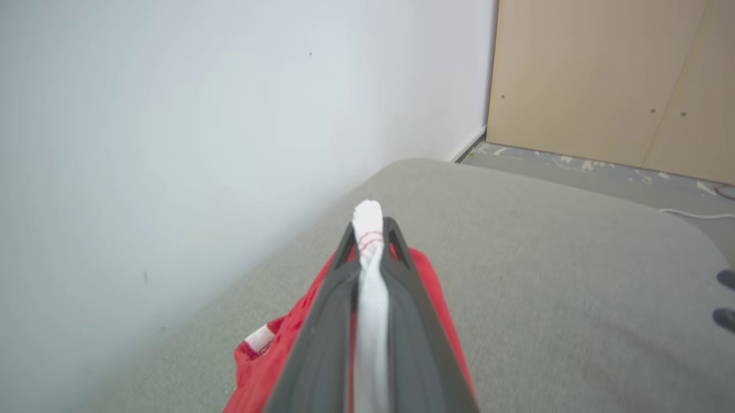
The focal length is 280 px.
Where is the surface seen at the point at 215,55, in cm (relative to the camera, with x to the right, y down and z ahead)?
(-21.8, -23.3, 38.3)

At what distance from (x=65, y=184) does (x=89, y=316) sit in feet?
0.56

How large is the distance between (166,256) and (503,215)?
50.5 centimetres

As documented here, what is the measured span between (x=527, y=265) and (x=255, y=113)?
1.498ft

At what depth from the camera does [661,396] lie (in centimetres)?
21.0

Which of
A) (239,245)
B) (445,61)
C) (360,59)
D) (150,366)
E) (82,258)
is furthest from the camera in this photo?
(445,61)

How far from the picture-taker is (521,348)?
0.815 feet

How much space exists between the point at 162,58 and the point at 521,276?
51.4cm

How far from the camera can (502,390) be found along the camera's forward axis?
220mm

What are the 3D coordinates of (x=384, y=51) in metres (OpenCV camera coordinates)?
(0.037, -0.390, 0.638)

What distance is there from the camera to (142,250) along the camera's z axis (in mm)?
371

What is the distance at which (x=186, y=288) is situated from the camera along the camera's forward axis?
431mm

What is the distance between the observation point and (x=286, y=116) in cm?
49.4

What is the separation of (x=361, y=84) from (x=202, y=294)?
52.1 cm

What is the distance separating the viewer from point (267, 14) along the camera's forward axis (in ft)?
1.38

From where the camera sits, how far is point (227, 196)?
44.8 cm

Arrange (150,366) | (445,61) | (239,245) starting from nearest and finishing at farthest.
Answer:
(150,366)
(239,245)
(445,61)

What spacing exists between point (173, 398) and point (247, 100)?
1.312 ft

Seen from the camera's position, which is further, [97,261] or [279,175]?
[279,175]

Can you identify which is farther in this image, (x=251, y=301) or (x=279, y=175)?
(x=279, y=175)

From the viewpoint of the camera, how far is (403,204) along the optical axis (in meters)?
0.47

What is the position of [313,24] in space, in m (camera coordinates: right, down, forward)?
(-0.098, -0.348, 0.486)

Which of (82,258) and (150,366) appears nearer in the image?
(150,366)
